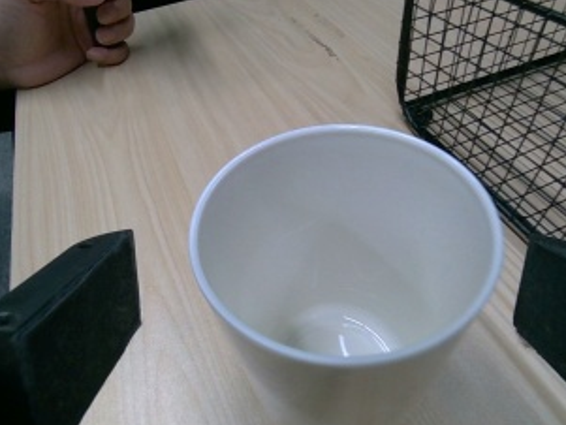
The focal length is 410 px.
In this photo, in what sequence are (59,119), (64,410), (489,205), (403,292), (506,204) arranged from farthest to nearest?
(59,119), (506,204), (403,292), (489,205), (64,410)

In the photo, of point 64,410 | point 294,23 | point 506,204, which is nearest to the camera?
point 64,410

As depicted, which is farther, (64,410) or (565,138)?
(565,138)

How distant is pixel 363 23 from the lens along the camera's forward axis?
39.5 cm

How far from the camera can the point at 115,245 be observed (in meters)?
0.083

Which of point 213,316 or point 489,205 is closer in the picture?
point 489,205

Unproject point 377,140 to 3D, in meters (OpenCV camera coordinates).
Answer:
(0.028, -0.021, 0.121)

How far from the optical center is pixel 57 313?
0.211 feet

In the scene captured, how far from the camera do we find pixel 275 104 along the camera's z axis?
0.312 metres

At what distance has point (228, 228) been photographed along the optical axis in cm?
11.9

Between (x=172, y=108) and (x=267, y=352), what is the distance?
0.277 m

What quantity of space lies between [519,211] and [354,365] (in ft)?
0.640

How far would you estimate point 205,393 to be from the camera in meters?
0.174

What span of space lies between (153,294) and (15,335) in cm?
15.7

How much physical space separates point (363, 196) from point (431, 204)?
0.079ft

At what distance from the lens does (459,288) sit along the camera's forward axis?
111 millimetres

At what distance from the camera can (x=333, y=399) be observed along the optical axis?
91mm

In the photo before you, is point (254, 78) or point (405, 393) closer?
point (405, 393)

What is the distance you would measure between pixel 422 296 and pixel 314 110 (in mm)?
192

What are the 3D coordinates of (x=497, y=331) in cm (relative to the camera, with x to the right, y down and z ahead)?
(9.6, 5.4, 18.1)

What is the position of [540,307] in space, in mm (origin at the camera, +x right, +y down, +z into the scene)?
(55, 20, 86)

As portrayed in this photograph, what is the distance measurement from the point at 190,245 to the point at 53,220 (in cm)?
19.1

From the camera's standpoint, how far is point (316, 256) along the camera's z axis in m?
0.160
